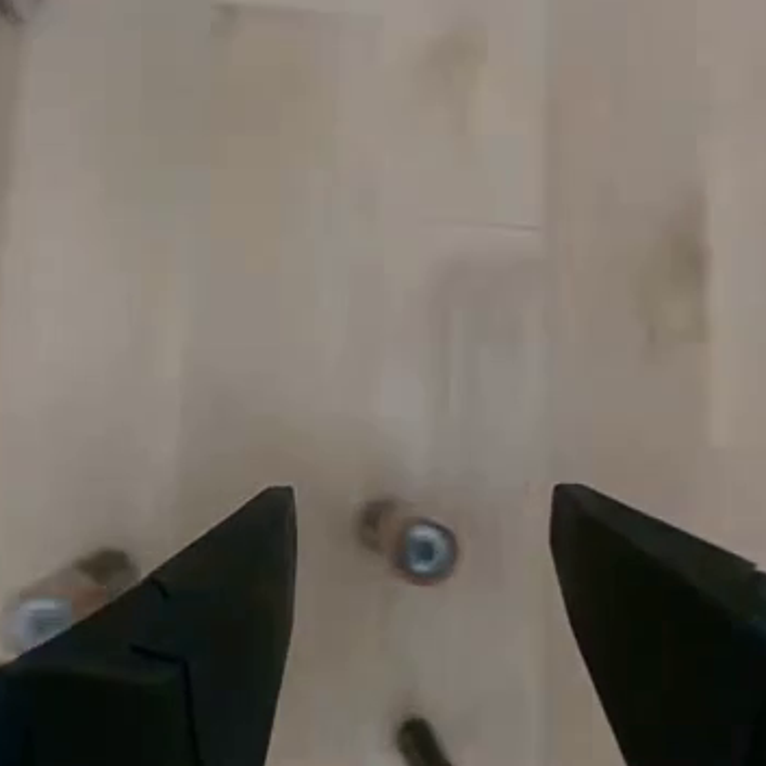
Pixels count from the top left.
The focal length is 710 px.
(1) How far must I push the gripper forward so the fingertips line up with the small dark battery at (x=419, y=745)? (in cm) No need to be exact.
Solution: 4
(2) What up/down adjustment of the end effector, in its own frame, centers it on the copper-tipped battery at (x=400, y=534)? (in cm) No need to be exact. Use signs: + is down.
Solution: 4
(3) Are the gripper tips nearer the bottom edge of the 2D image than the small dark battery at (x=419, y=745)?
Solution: nope
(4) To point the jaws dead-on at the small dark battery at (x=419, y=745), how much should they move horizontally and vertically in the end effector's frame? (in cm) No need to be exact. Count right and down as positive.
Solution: (1, 9)
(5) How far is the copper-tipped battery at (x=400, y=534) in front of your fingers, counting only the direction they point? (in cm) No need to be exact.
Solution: 6
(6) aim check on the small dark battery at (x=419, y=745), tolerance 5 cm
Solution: nope
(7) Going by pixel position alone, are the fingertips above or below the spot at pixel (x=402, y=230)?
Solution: below
